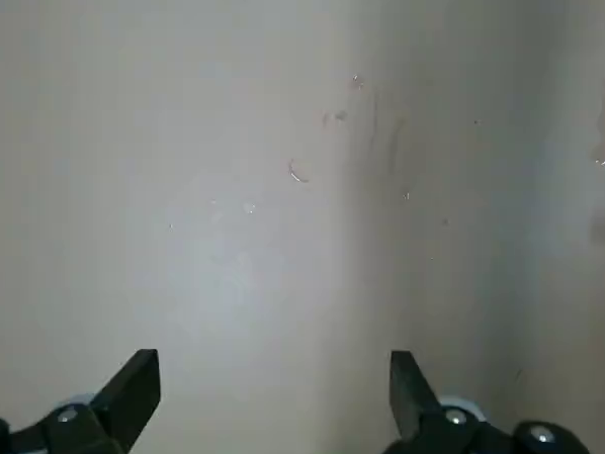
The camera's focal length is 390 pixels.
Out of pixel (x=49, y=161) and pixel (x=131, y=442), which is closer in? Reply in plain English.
Going with pixel (x=131, y=442).
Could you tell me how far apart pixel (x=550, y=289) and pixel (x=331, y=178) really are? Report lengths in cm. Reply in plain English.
It comes to 37.5 cm.
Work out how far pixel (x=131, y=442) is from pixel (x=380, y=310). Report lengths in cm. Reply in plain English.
The distance is about 52.0 cm.
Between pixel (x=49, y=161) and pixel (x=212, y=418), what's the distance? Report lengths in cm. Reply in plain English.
Just about 47.4 cm.
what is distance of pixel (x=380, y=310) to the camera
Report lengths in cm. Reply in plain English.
Its depth is about 60.3 cm.
